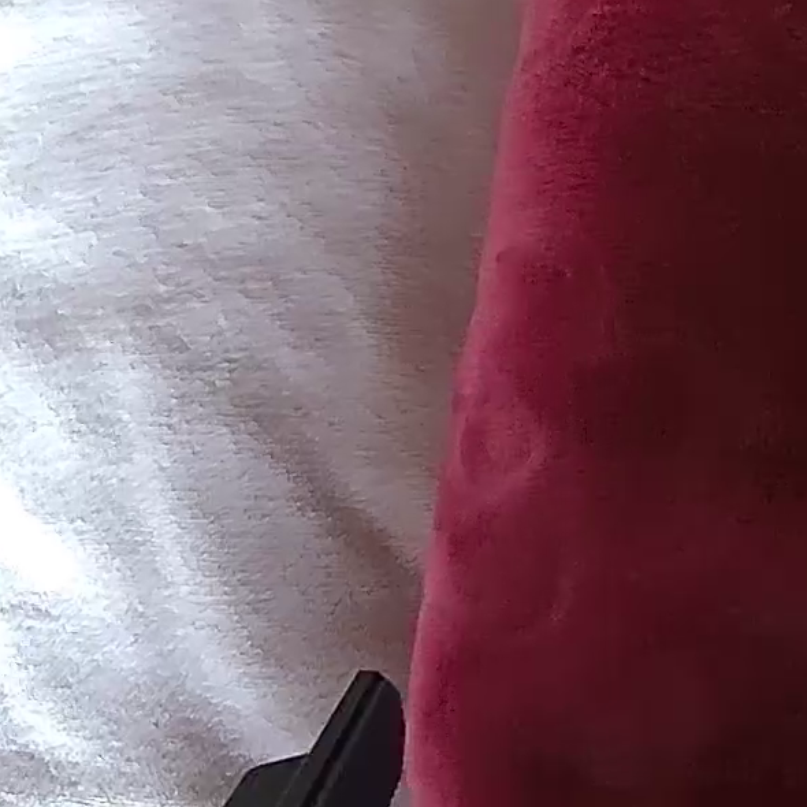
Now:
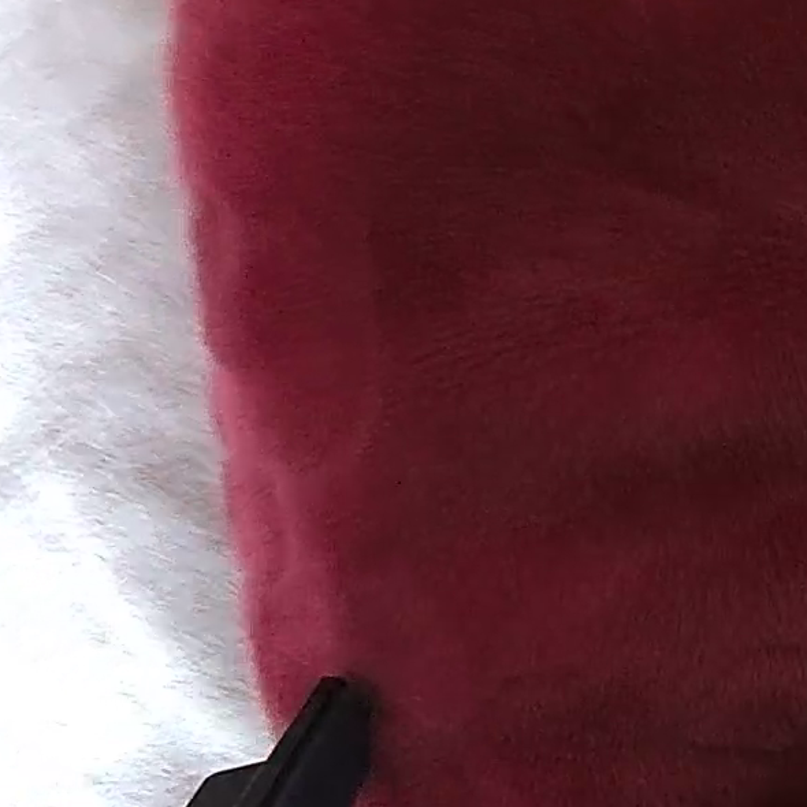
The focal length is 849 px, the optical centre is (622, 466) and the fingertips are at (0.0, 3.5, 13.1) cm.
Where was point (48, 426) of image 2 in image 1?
[140, 299]
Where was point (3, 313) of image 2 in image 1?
[120, 149]
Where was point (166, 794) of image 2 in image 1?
[151, 727]
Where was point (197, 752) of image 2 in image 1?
[205, 699]
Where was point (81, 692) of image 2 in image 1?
[81, 591]
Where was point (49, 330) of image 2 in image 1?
[174, 196]
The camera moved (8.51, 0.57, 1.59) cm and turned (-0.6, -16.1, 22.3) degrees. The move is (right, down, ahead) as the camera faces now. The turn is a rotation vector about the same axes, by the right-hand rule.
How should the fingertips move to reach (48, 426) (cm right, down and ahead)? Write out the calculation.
Match in image 1: (140, 299)
Lens distortion: too large to triangulate
Estimated depth ≈ 19.4 cm
Right of the camera ≈ -15.8 cm
Down from the camera ≈ -1.1 cm
Offset = (right, down, depth) − fingertips = (-15.8, -1.1, 19.4) − (0.0, 3.5, 13.1) = (-15.8, -4.6, 6.3) cm
Between the fingers? no
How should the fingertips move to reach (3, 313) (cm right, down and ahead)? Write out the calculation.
Match in image 1: (120, 149)
Lens distortion: too large to triangulate
Estimated depth ≈ 20.0 cm
Right of the camera ≈ -18.4 cm
Down from the camera ≈ -4.5 cm
Offset = (right, down, depth) − fingertips = (-18.4, -4.5, 20.0) − (0.0, 3.5, 13.1) = (-18.4, -8.0, 6.9) cm
Between the fingers? no
